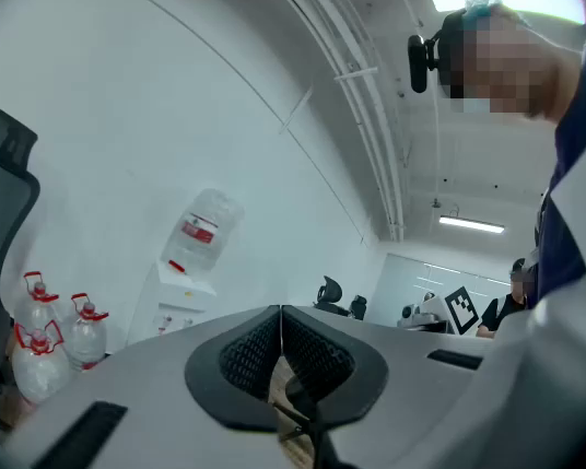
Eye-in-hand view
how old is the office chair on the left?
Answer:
i can't tell the chair's age from a photo.
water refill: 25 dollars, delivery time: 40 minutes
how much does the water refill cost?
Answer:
the water refill costs 25 dollars.
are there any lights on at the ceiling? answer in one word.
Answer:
yes
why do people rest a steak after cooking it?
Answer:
resting lets the juices settle back into the meat so fewer run out when you cut it.
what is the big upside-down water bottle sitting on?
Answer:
it's sitting on top of a white water dispenser.
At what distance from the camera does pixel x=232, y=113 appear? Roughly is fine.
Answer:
90 cm
